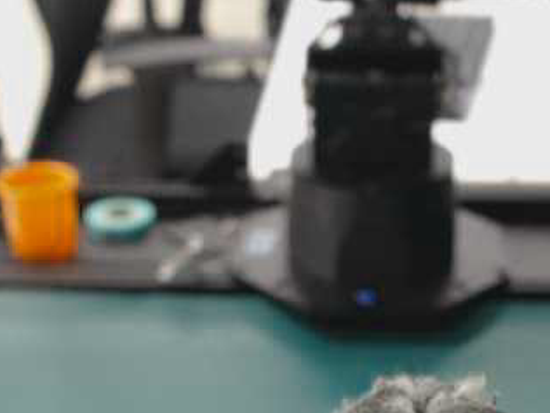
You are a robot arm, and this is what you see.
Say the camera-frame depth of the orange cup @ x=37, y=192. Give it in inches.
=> 30.7
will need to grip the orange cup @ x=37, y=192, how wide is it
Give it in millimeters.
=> 51
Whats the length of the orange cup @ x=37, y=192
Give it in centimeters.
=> 7.5
